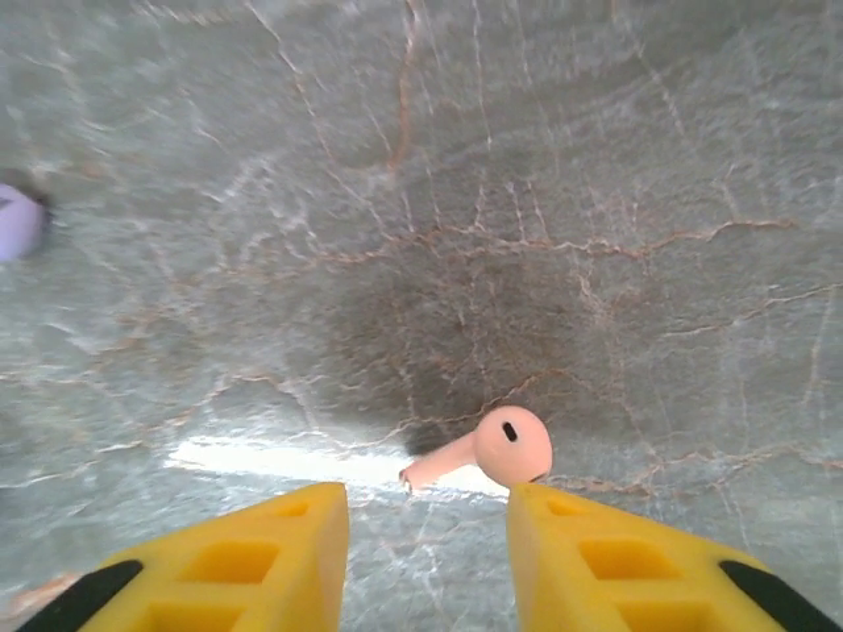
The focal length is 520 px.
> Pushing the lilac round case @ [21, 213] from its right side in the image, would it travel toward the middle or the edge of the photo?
the edge
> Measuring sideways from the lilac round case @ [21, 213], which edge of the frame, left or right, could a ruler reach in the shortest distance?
left
